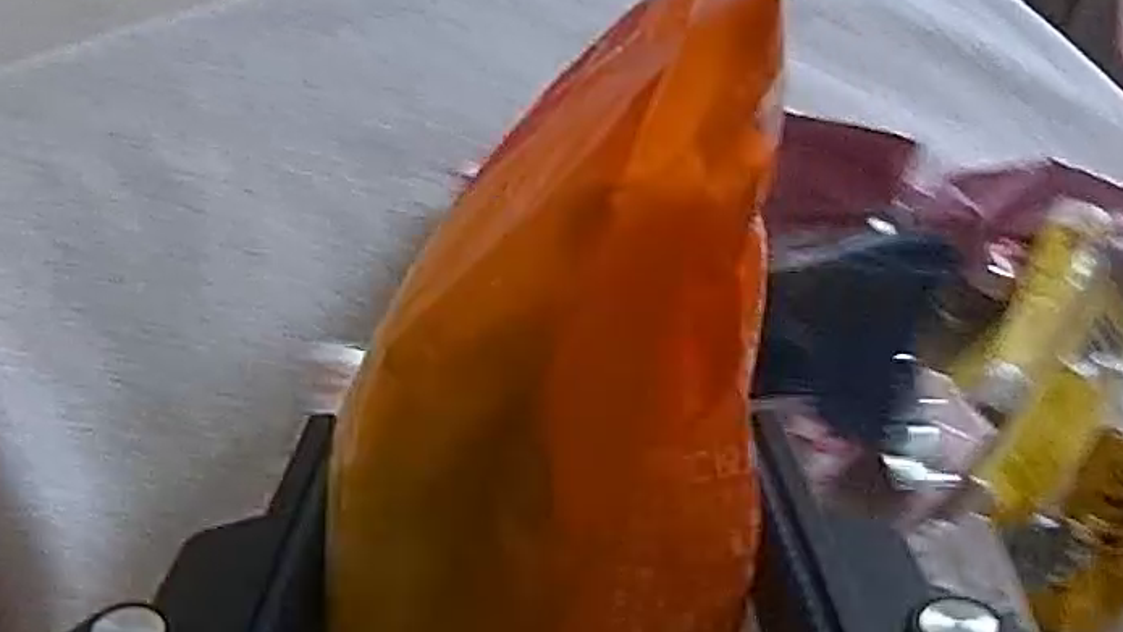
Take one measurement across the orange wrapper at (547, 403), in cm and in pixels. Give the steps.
Actual span: about 3.7 cm
Edges: (354, 380), (750, 428)
Apparent span = sqrt((750 - 354)^2 + (428 - 380)^2) = 399 px
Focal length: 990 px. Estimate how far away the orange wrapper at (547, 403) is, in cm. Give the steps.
Distance from the camera = focal length * actual span / apparent span = 990 * 3.7 / 399 = 9.2 cm
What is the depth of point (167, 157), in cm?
31.5
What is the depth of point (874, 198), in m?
0.316
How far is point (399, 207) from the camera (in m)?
0.321
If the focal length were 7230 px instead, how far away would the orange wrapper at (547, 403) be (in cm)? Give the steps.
Distance from the camera = focal length * actual span / apparent span = 7230 * 3.7 / 399 = 67.0 cm
